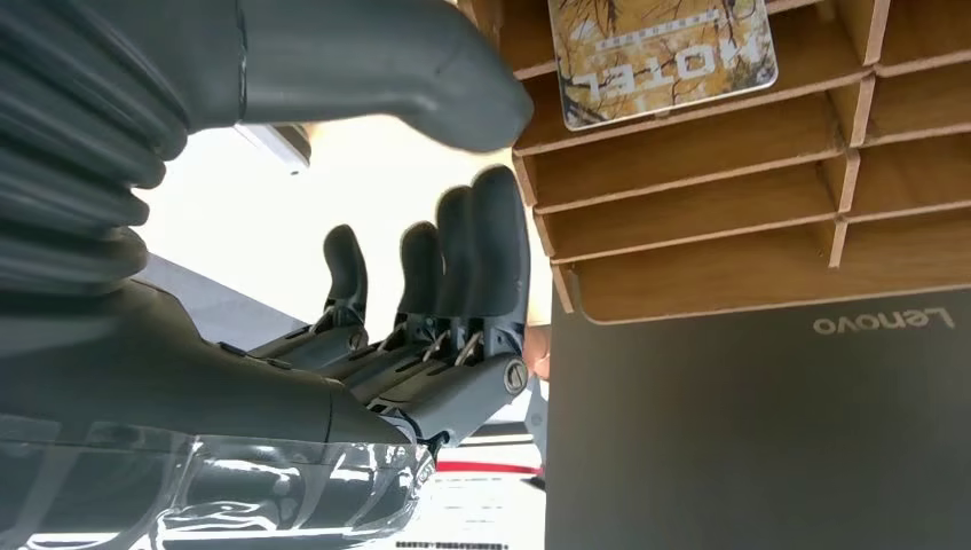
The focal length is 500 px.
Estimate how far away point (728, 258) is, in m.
0.20
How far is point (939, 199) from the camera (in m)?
0.16
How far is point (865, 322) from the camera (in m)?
0.26
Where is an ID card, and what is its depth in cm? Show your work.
Position in the image: (655, 56)
Edges: (558, 66), (770, 38)
Size in pixels = √((770 − 558)² + (66 − 38)²) = 214 px
Actual size ≈ 5.4 cm
Depth = focal length × actual size / size in pixels = 500 × 5.4 / 214 = 12.6 cm
